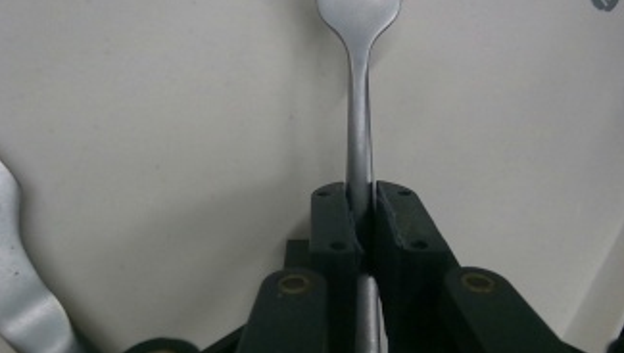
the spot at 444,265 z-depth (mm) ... 71
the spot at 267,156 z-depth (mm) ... 117
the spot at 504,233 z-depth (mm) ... 148
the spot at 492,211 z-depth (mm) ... 147
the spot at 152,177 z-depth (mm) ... 104
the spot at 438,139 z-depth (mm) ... 142
